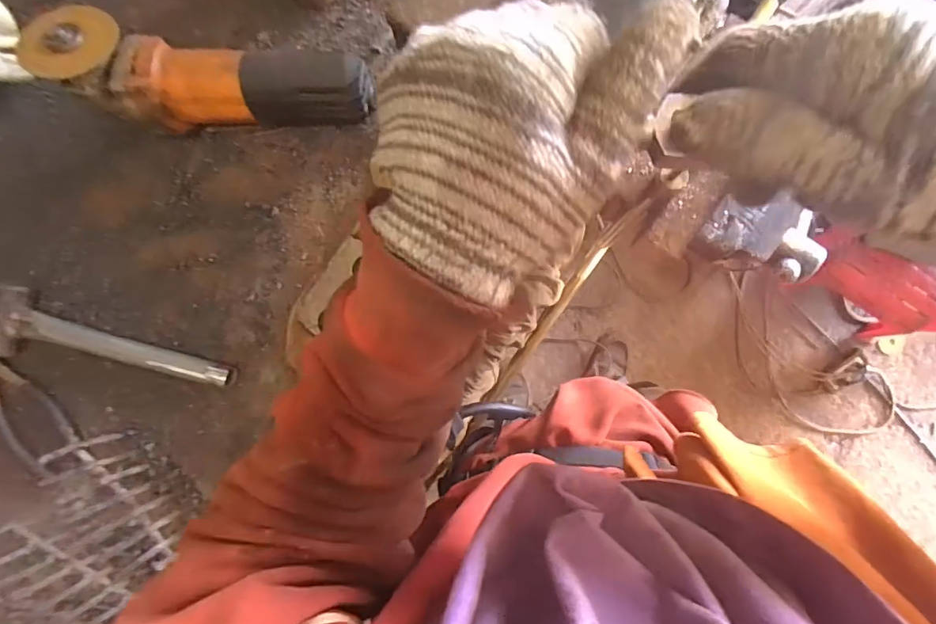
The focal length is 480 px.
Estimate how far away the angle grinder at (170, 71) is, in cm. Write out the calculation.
Endpoints: (15, 47), (371, 112)
True size ≈ 34.1 cm
Size in pixels = √((371 − 15)² + (112 − 47)²) = 362 px
Distance = focal length × true size / size in pixels = 480 × 34.1 / 362 = 45.2 cm
